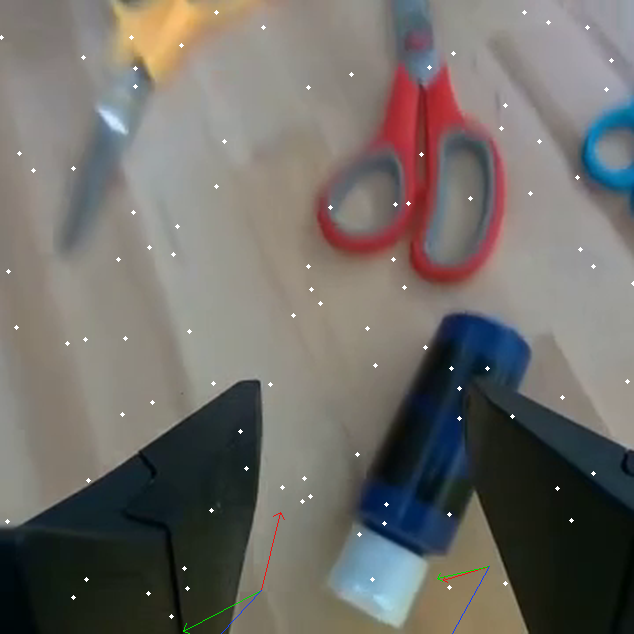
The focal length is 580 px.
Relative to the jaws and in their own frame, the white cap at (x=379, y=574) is 0.7 cm to the right, 7.8 cm down and 3.7 cm forward.
